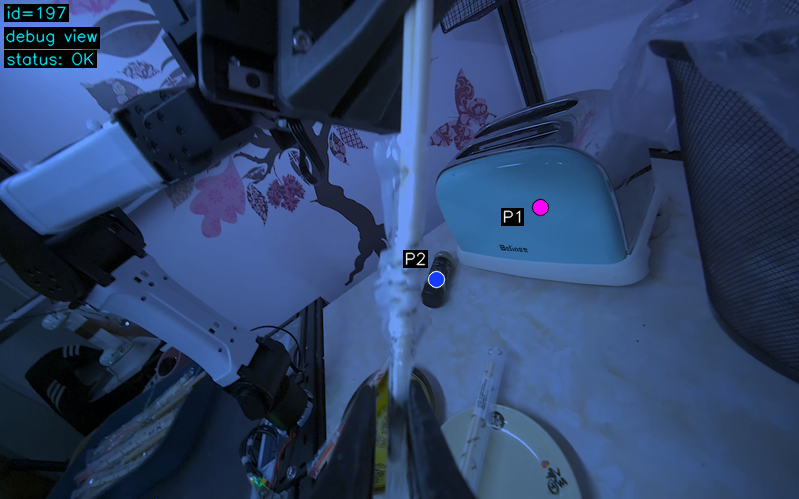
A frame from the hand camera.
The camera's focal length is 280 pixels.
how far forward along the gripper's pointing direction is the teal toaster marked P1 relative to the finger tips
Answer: 27 cm
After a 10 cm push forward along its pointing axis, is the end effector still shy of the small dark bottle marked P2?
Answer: Yes
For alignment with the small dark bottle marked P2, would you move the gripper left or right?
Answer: Right
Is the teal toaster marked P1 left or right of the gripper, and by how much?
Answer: Right: 19 cm
